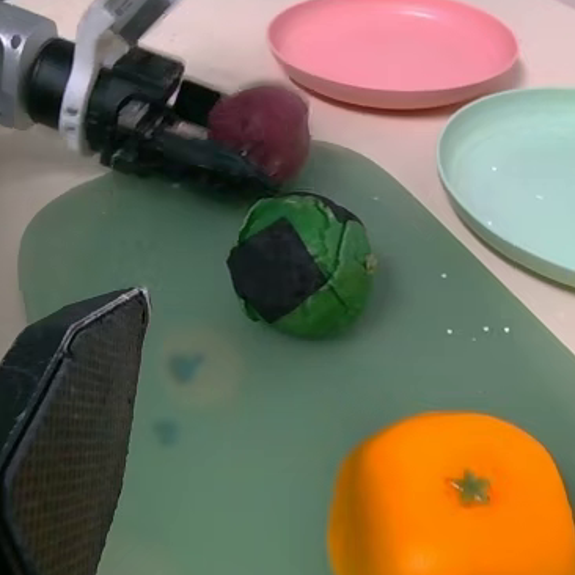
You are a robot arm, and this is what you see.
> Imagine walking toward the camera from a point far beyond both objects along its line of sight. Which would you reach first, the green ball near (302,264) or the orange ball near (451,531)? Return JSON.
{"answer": "the green ball"}
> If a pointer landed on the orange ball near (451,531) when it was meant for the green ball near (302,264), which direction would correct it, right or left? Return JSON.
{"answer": "left"}
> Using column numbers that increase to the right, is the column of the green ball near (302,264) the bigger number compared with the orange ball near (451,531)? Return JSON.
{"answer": "no"}
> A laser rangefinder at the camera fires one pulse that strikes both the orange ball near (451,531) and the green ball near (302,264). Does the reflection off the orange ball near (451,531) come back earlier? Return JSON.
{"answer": "yes"}
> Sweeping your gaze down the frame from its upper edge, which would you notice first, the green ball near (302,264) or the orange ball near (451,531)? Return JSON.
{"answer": "the green ball"}
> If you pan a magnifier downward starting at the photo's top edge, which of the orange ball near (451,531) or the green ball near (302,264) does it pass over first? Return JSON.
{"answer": "the green ball"}
